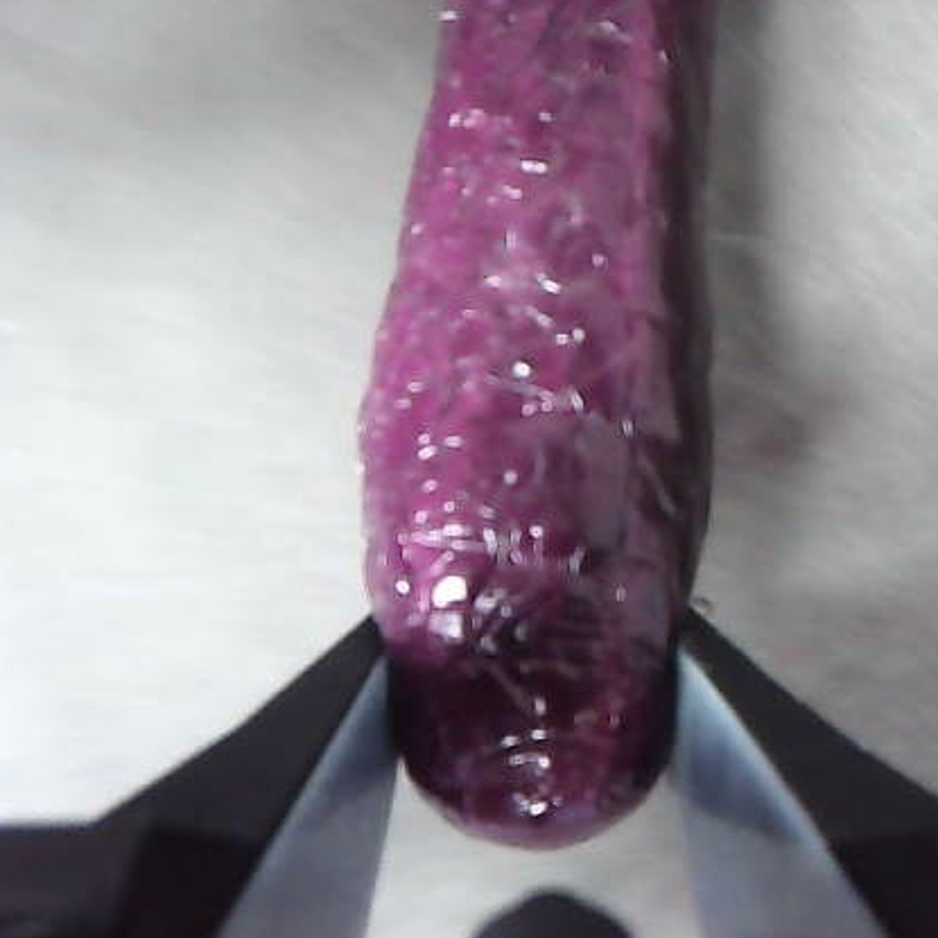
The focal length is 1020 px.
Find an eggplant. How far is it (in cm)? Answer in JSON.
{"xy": [536, 421], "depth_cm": 10.8}
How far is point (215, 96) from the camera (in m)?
0.169
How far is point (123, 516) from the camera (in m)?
0.170
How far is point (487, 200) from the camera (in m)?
0.116
